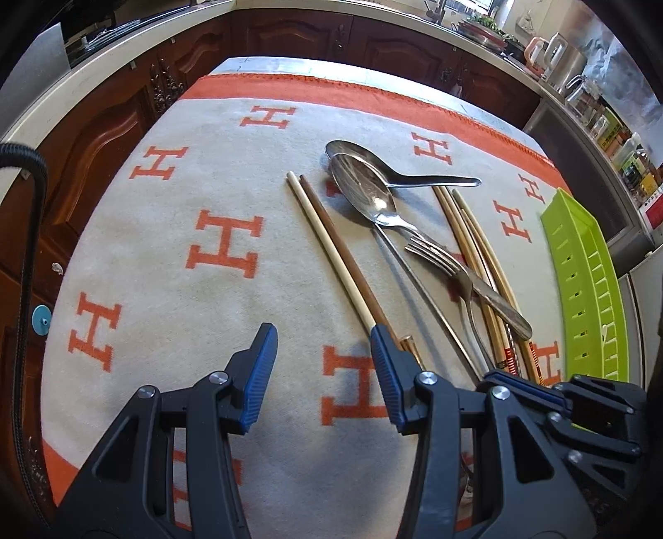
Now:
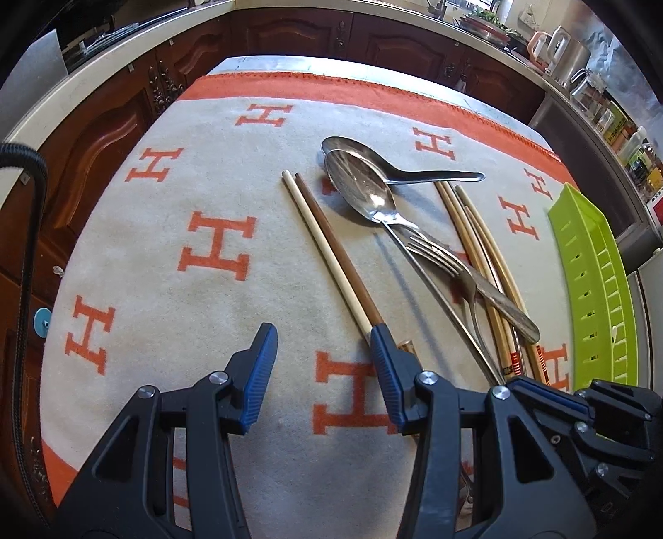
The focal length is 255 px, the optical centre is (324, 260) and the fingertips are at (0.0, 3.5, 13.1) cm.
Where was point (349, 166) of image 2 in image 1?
[354, 170]
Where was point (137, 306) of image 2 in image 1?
[145, 302]
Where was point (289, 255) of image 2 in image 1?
[295, 254]
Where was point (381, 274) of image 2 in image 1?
[383, 273]
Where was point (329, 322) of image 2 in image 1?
[335, 318]
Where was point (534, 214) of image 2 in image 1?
[527, 218]
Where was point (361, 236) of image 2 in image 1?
[363, 237]
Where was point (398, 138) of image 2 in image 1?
[398, 143]
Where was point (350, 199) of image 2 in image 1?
[354, 201]
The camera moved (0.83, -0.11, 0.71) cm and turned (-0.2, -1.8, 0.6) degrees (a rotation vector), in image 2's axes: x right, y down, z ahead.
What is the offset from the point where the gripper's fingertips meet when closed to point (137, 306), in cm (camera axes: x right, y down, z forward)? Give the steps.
In image 1: (145, 302)
Lens distortion: too large to triangulate
Estimated depth ≈ 12.3 cm
Right of the camera ≈ -11.4 cm
Down from the camera ≈ 2.8 cm
From the fingertips = (right, down, depth) − fingertips = (-11.4, 2.8, 12.3) − (0.0, 3.5, 13.1) = (-11.4, -0.7, -0.8) cm
Is that point where the fingertips would close? no
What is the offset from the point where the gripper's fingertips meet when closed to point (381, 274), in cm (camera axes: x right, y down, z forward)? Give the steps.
In image 1: (383, 273)
Lens distortion: small
Corrected for the turn = (383, 273) rotated by (0.2, 1.8, -0.6) degrees = (392, 272)
Shift in x = 392 − 381 = 11 px
Pixels from centre = 392 − 324 = 68 px
Depth = (focal length × move right − pixels from centre × move ahead) ÷ shift = (255 × 0.83 − 68 × 0.71) ÷ 11 = (211.65 − 48.28) ÷ 11 = 163.37 ÷ 11 = 14.9 cm
Right of the camera = (x − centre x) × depth ÷ focal length = (381 − 324) × 14.9 ÷ 255 = 3.3 cm
Down from the camera = (y − centre y) × depth ÷ focal length = (274 − 260) × 14.9 ÷ 255 = 0.8 cm
From the fingertips = (right, down, depth) − fingertips = (3.3, 0.8, 14.9) − (0.0, 3.5, 13.1) = (3.3, -2.7, 1.8) cm
Is that point where the fingertips would close? no
